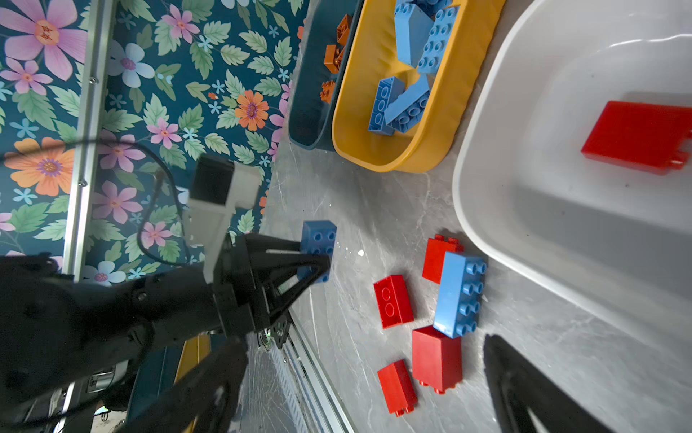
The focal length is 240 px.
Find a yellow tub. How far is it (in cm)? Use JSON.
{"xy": [412, 152], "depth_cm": 21.8}
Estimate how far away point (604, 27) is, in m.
0.156
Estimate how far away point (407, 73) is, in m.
0.320
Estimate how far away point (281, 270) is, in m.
0.229
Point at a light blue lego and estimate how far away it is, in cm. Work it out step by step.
Pixel: (462, 269)
Endpoints: (439, 292), (477, 299)
Apparent size = sqrt((477 - 439)^2 + (299 - 292)^2) = 39 px
Physical size ≈ 3.4 cm
Distance from the camera = focal length * physical size / apparent size = 240 * 3.4 / 39 = 20.9 cm
